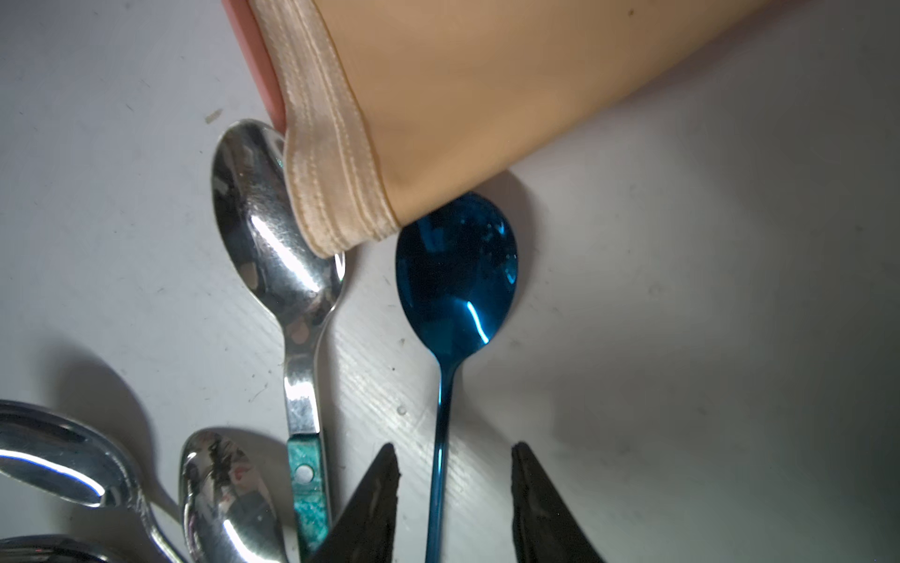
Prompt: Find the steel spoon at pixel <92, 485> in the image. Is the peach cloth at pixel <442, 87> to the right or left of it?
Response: Right.

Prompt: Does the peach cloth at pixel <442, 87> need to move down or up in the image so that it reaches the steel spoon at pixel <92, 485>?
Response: Down.

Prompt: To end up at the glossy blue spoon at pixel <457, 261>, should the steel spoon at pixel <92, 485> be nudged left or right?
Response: Right.

